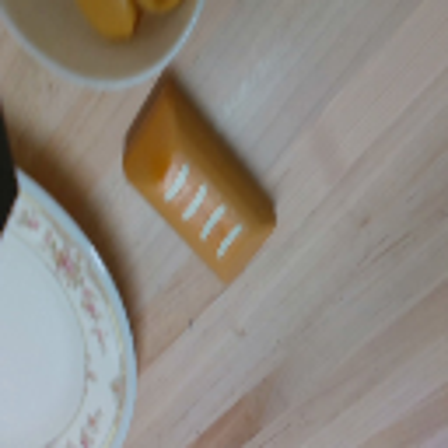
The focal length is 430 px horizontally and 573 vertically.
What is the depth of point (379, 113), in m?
0.261
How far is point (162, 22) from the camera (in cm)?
22.8
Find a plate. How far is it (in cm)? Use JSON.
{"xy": [68, 376], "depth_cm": 35.1}
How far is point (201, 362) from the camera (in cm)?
34.6
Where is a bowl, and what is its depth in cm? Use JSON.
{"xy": [57, 33], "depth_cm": 23.0}
